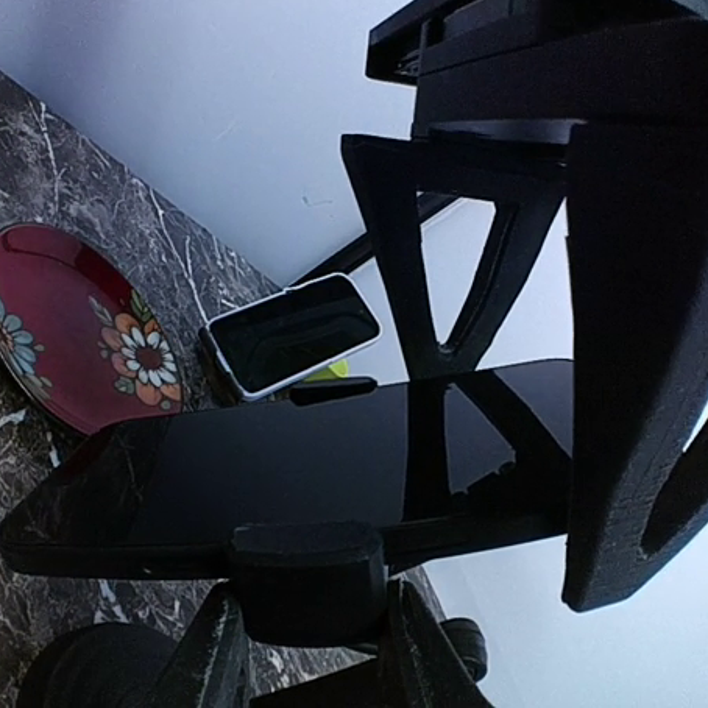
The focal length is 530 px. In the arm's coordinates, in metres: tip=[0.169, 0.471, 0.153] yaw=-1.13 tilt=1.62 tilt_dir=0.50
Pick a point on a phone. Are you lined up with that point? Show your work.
Phone: pixel (265, 345)
Where the gripper would land, going straight down: (313, 606)
Error right in the image ~ 0.042 m, ignoring height (the point only appears left of the landing spot because of the viewpoint)
Error up in the image ~ 0.336 m
Image right, in the arm's axes = (cos(yaw), sin(yaw)) = (cos(-1.13), sin(-1.13)) = (0.427, -0.904)
Image up, in the arm's axes = (-sin(yaw), cos(yaw)) = (0.904, 0.427)
Move = error right * image right + error up * image up = 0.042 * (0.427, -0.904) + 0.336 * (0.904, 0.427) = (0.322, 0.106) m
New position = tip + move = (0.169, 0.471) + (0.322, 0.106) = (0.491, 0.577) m
Distance to move = sqrt(0.322**2 + 0.106**2) = 0.339 m
Lined up (within 0.02 m)? 0.339 >= 0.02, so no
